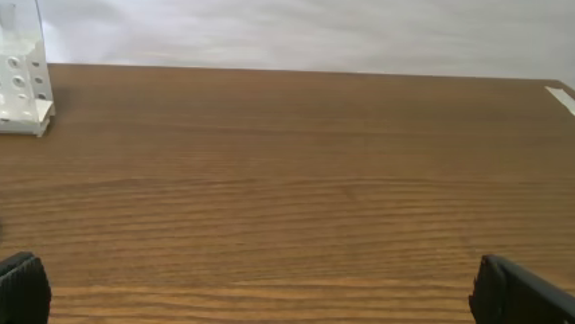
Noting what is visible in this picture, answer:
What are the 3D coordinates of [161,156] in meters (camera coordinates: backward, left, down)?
(-0.424, 0.124, -0.005)

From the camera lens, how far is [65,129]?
17.48 inches

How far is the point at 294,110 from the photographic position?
21.07 inches

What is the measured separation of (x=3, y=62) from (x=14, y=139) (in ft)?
0.260

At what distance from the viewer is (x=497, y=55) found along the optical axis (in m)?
0.681

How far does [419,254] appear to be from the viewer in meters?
0.357

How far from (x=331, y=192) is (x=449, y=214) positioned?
0.107 metres

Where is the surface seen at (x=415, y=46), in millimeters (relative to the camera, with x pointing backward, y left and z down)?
(-649, -187, -170)

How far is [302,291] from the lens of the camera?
0.312 metres

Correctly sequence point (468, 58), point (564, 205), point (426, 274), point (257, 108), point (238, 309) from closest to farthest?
point (238, 309) < point (426, 274) < point (564, 205) < point (257, 108) < point (468, 58)

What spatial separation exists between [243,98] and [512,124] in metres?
0.342

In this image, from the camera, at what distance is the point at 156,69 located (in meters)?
0.591

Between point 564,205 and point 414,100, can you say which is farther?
point 414,100

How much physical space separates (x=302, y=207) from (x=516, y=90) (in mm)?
454

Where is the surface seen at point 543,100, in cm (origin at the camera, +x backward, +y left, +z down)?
(-64.9, -36.8, -9.0)

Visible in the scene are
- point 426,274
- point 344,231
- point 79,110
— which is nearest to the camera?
point 426,274

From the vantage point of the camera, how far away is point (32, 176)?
0.376 metres

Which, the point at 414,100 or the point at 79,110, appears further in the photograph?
the point at 414,100

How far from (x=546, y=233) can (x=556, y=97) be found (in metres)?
0.353

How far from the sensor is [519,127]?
56.9 centimetres

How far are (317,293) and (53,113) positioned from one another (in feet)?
1.121

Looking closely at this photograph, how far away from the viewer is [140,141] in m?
0.442

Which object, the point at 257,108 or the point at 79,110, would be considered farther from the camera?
the point at 257,108
